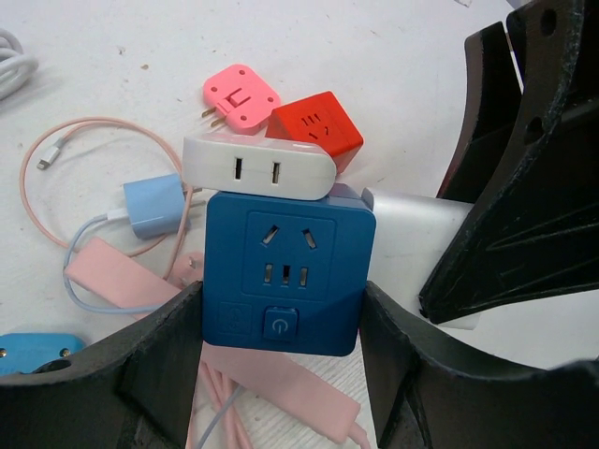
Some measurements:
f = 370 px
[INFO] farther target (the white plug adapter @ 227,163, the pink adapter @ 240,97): pink adapter
